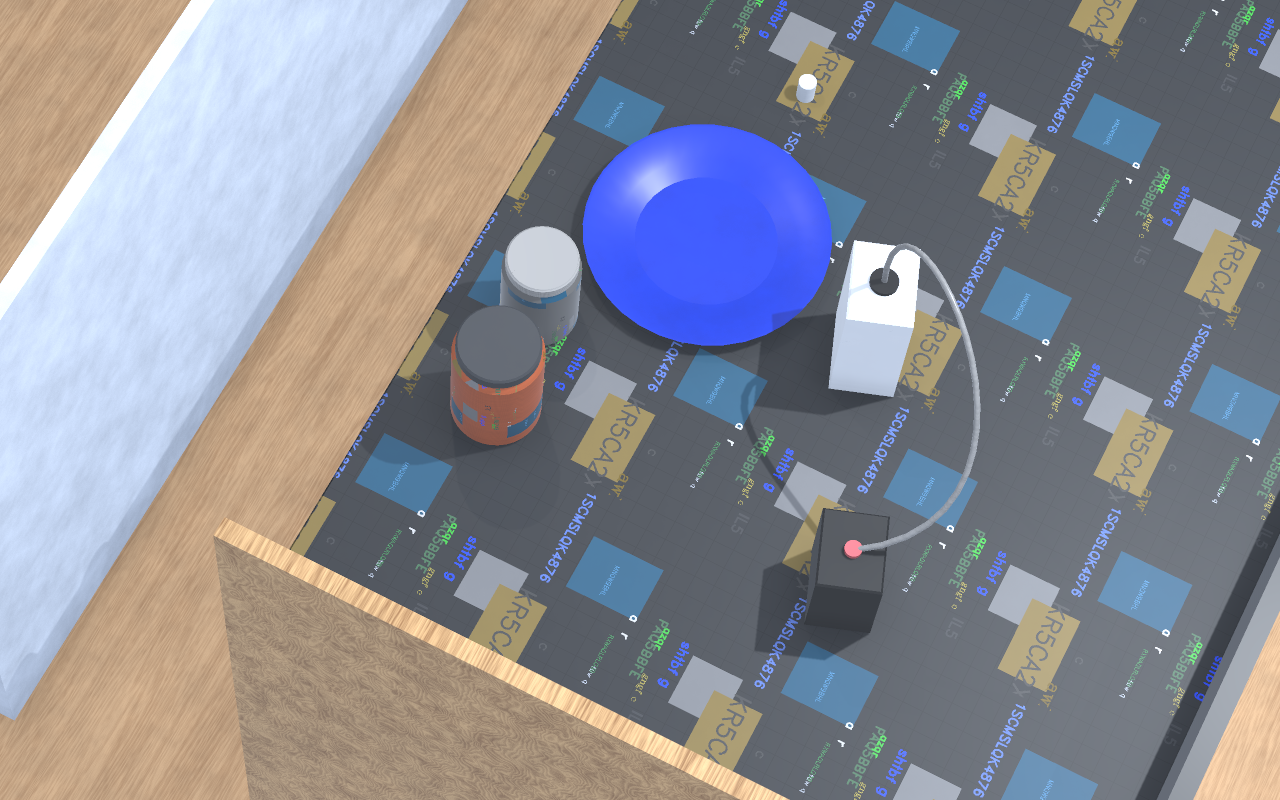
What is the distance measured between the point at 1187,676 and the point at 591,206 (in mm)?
753

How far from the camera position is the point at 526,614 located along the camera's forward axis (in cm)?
327.7

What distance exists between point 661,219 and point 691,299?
95 mm

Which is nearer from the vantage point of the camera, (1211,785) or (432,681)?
(432,681)

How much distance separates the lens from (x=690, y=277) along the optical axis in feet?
11.275

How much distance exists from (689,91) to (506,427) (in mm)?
449

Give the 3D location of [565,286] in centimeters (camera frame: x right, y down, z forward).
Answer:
(-7.2, -10.9, 329.9)

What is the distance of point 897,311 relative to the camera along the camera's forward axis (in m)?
3.260

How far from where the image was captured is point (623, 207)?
3.459m

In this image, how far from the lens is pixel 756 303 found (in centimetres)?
342.3

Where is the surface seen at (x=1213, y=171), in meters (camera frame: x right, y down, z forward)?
(0.591, -0.235, 3.529)

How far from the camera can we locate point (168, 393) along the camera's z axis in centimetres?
387.6

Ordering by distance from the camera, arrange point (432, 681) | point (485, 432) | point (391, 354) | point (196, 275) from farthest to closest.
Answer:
point (391, 354) > point (196, 275) > point (485, 432) > point (432, 681)

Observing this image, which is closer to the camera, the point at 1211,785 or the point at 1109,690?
the point at 1109,690

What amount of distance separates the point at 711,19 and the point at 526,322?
0.490 metres

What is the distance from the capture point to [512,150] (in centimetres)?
424.5

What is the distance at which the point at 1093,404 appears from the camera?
11.179ft
